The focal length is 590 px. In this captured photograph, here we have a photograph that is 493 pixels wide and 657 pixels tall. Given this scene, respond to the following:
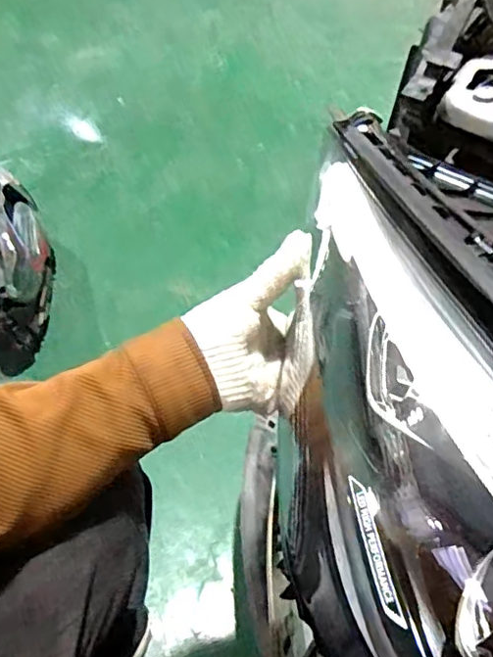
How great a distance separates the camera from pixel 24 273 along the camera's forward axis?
1.177 metres

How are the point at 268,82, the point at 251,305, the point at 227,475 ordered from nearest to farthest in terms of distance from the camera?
the point at 251,305, the point at 227,475, the point at 268,82

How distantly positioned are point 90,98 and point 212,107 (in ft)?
1.211

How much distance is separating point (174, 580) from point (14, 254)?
2.337ft

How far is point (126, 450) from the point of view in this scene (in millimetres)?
440

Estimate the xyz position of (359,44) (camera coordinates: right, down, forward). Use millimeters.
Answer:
(416, -1034, 2267)

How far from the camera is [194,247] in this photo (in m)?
1.471

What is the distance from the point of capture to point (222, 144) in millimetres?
1701

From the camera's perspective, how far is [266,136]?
169.1 centimetres

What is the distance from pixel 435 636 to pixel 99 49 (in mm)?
2151

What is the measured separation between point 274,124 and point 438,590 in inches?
61.68

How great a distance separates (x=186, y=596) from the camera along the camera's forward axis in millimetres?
874

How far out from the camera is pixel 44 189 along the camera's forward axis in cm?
157.0

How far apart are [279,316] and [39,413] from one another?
0.215 metres

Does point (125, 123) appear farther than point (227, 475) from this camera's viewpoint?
Yes

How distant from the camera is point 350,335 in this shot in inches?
17.42

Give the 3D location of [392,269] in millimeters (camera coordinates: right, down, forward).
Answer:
(109, -42, 444)

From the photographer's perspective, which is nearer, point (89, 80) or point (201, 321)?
point (201, 321)

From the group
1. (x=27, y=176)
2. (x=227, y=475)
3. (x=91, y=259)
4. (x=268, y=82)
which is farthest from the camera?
(x=268, y=82)

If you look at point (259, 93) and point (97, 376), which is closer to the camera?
point (97, 376)

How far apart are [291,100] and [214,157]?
309 millimetres

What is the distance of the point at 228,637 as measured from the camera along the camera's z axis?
0.838 metres

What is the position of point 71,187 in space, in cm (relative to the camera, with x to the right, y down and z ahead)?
(-45.6, -36.1, 157.0)
